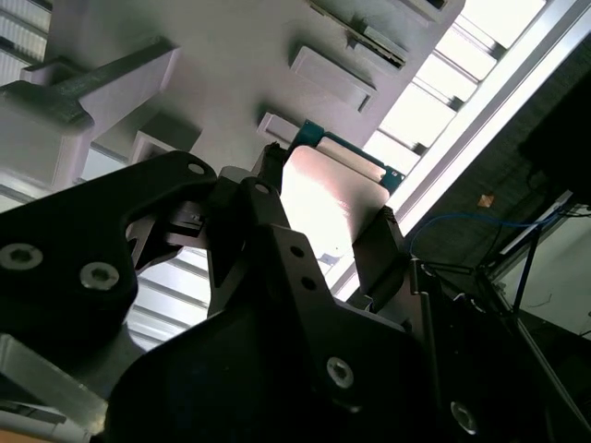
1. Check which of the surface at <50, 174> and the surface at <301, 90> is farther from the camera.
Of the surface at <50, 174> and the surface at <301, 90>, the more remote from the camera is the surface at <301, 90>.
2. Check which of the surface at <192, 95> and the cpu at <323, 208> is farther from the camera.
Of the surface at <192, 95> and the cpu at <323, 208>, the more remote from the camera is the surface at <192, 95>.
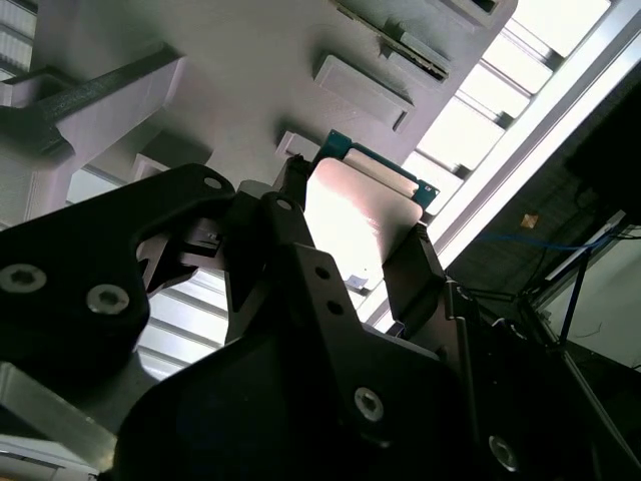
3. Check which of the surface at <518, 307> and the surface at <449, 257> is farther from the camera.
Of the surface at <518, 307> and the surface at <449, 257>, the more remote from the camera is the surface at <518, 307>.
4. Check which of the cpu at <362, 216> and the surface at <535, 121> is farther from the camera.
Of the cpu at <362, 216> and the surface at <535, 121>, the more remote from the camera is the surface at <535, 121>.
